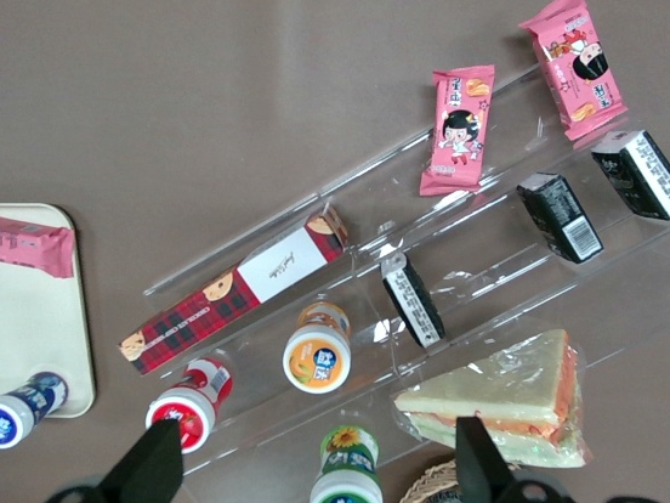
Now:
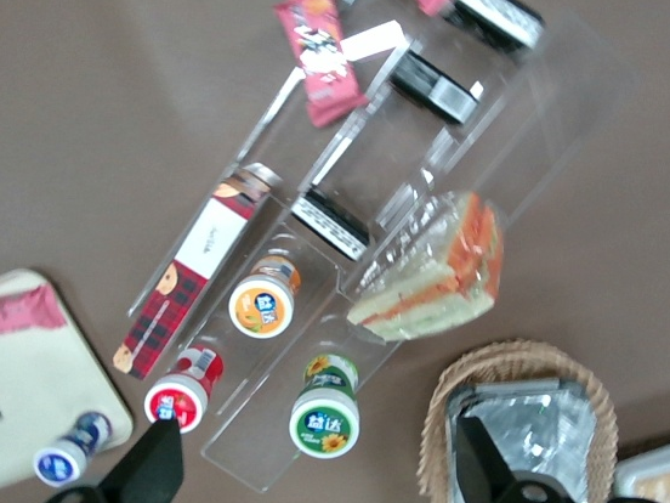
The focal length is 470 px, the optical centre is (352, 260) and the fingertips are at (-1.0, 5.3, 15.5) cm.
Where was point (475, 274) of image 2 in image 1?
[566, 425]
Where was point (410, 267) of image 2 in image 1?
[499, 390]
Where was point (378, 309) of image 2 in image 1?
[441, 411]
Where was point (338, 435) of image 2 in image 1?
out of view
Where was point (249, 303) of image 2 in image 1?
[309, 352]
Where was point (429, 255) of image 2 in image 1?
[525, 387]
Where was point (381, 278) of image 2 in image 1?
[454, 381]
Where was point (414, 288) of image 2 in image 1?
[500, 414]
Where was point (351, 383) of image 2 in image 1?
[374, 466]
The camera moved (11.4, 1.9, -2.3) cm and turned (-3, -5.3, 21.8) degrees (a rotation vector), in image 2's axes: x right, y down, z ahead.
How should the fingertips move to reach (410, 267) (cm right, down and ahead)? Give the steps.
In image 1: (499, 390)
Lens distortion: small
With the camera's turn undone = (499, 390) rotated by (3, 5.3, -21.8) degrees = (580, 295)
Shift in x = 580 − 410 = 170 px
Pixels from centre = 580 − 352 = 228 px
Depth = (focal length × move right − pixels from centre × move ahead) / shift = (470 × 11.4 − 228 × (-2.3)) / 170 = (5358 − (-524.4)) / 170 = 5882.4 / 170 = 34.6 cm
Right of the camera = (x − centre x) × depth / focal length = (410 − 352) × 34.6 / 470 = 4.3 cm
Down from the camera = (y − centre y) × depth / focal length = (267 − 260) × 34.6 / 470 = 0.5 cm
Offset = (right, down, depth) − fingertips = (4.3, 0.5, 34.6) − (-1.0, 5.3, 15.5) = (5.3, -4.8, 19.1) cm
Between the fingers? no
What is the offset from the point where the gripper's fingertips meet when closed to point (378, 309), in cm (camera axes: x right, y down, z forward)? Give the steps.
In image 1: (441, 411)
Lens distortion: small
With the camera's turn undone = (441, 411) rotated by (3, 5.3, -21.8) degrees = (531, 336)
Shift in x = 531 − 378 = 153 px
Pixels from centre = 531 − 352 = 179 px
Depth = (focal length × move right − pixels from centre × move ahead) / shift = (470 × 11.4 − 179 × (-2.3)) / 153 = (5358 − (-411.7)) / 153 = 5769.7 / 153 = 37.7 cm
Right of the camera = (x − centre x) × depth / focal length = (378 − 352) × 37.7 / 470 = 2.1 cm
Down from the camera = (y − centre y) × depth / focal length = (309 − 260) × 37.7 / 470 = 3.9 cm
Offset = (right, down, depth) − fingertips = (2.1, 3.9, 37.7) − (-1.0, 5.3, 15.5) = (3.1, -1.4, 22.2) cm
Between the fingers? no
